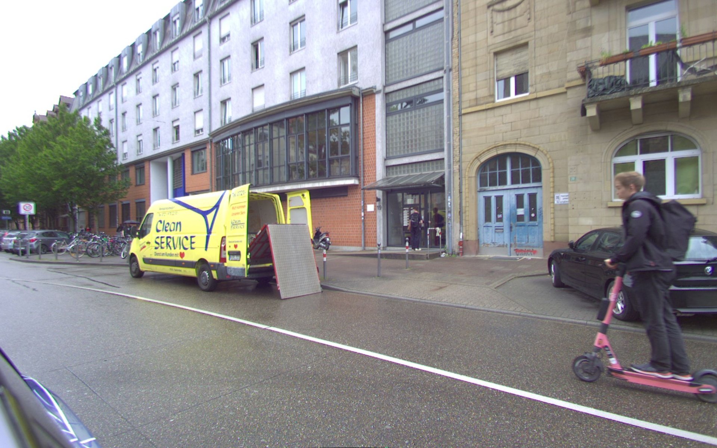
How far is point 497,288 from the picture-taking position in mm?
8403

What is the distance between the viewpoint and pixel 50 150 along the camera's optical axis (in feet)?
112

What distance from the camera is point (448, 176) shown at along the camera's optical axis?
14641 mm

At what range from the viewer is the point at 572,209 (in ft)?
38.1

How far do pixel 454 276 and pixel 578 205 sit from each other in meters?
4.75

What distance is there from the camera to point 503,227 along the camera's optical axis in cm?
1359

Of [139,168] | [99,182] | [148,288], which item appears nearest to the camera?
[148,288]

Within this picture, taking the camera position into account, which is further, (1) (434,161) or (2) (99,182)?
(2) (99,182)

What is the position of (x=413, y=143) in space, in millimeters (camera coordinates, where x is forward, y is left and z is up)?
(16061, -2611, 3330)

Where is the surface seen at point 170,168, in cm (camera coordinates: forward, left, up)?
(3100, 1517, 441)

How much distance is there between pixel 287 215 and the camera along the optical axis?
1004 centimetres

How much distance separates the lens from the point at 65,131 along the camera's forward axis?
35.6 m

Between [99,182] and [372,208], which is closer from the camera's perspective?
[372,208]

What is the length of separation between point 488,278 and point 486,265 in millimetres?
2200

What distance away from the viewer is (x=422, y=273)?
10718mm

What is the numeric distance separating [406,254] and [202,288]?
7206 mm

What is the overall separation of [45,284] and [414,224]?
1202cm

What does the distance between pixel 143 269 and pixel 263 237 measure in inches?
211

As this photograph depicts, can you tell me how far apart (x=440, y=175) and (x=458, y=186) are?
2.63 ft

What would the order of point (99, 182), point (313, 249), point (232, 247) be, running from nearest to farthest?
point (232, 247) → point (313, 249) → point (99, 182)

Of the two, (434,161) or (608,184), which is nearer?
(608,184)

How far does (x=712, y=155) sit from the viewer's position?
9561mm

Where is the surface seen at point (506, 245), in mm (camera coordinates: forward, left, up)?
(13536, -5567, -797)
